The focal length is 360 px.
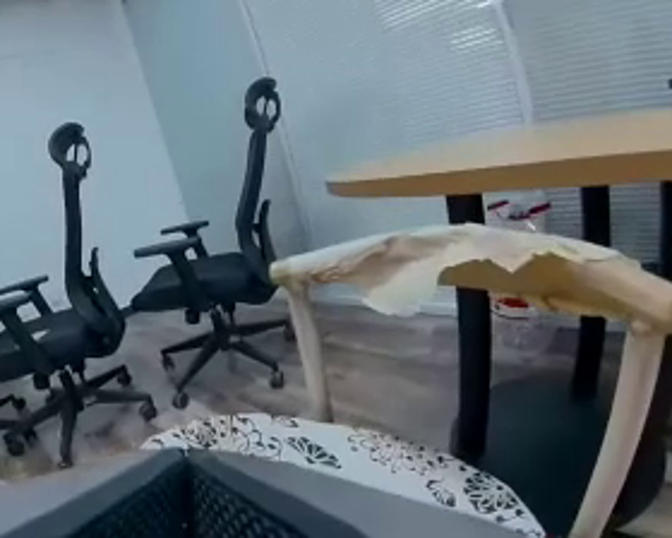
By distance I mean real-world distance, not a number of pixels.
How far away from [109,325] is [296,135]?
126.6 centimetres

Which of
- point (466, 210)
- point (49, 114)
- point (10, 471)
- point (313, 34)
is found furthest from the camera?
point (49, 114)

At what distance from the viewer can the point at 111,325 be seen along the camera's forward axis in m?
1.054

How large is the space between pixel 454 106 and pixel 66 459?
1.863 metres

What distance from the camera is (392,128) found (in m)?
1.517

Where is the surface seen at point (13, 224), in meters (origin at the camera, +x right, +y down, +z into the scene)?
(-1.932, -0.302, 1.608)

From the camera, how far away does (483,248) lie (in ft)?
1.053

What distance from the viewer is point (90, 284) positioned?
3.457 ft

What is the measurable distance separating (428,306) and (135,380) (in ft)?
4.560

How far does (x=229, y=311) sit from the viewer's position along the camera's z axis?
4.723 ft

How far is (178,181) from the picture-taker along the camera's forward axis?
2407mm

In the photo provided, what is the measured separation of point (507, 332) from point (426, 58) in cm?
104.8

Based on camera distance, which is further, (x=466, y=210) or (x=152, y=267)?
(x=152, y=267)

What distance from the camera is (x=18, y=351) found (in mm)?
824

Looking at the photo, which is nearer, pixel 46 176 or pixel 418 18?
pixel 418 18

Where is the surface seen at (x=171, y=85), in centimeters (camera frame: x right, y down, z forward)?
(-100.5, -125.2, 208.2)

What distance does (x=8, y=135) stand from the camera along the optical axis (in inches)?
61.28
